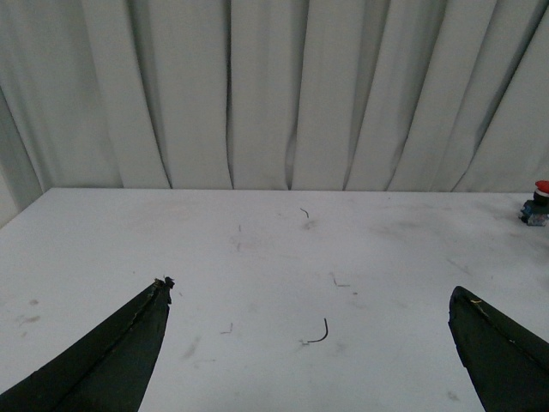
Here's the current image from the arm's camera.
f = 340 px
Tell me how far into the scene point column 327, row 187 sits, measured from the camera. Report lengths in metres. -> Somewhere near 0.686 m.
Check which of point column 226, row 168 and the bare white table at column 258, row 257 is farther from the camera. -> The farther one is point column 226, row 168.
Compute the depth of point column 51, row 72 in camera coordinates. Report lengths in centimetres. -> 54.0 cm from the camera.
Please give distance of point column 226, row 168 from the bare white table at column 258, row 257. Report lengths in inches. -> Approximately 8.5 in.
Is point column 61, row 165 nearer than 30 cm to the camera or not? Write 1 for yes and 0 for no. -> 0
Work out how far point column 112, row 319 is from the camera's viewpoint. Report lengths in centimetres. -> Roughly 7.9 cm.
